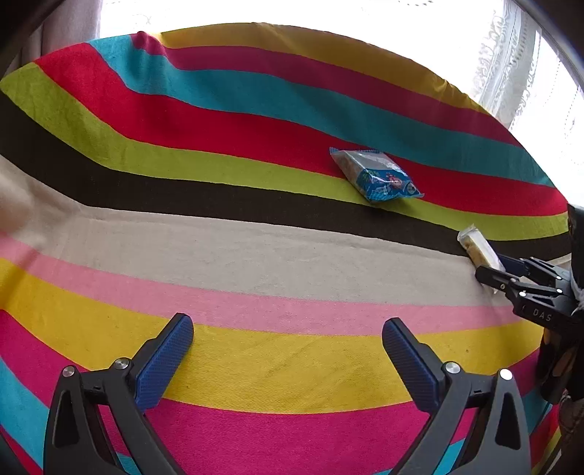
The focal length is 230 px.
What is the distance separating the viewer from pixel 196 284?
12.7 centimetres

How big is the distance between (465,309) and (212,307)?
0.656ft

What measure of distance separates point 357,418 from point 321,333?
0.06 m

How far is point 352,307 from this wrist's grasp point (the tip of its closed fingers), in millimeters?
41

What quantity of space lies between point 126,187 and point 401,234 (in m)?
0.26

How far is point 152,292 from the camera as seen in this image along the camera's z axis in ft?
0.39

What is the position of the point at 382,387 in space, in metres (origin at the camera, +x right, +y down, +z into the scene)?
(0.054, 0.078, 0.103)

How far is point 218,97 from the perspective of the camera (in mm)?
215

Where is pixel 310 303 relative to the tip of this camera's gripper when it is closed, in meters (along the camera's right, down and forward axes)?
(0.014, -0.003, 0.002)

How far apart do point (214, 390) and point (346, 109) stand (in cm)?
30.7

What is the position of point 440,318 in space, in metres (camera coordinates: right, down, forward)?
(0.117, 0.051, 0.138)

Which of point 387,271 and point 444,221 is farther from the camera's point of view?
point 444,221

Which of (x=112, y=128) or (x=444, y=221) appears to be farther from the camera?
(x=444, y=221)

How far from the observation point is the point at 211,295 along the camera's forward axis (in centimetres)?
12.5

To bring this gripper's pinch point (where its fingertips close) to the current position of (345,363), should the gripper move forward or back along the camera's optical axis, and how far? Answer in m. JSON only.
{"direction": "back", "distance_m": 0.019}

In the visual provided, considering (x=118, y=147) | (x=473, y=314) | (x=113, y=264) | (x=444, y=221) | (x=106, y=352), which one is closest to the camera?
(x=106, y=352)

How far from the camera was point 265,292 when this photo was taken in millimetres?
132

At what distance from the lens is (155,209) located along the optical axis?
15.9 centimetres

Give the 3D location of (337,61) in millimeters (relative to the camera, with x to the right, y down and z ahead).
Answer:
(63, -240, 204)

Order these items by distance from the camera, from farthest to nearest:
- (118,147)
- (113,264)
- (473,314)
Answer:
(118,147)
(473,314)
(113,264)

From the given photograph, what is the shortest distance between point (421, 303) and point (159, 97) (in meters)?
0.33

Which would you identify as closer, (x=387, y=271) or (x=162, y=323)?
(x=162, y=323)

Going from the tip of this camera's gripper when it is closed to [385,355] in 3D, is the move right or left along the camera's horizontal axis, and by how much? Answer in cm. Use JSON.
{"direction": "right", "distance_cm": 5.9}

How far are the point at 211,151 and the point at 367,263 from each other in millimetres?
185

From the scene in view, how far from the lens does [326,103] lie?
0.23 m

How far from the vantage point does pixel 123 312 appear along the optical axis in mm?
105

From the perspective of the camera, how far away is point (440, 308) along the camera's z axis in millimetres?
143
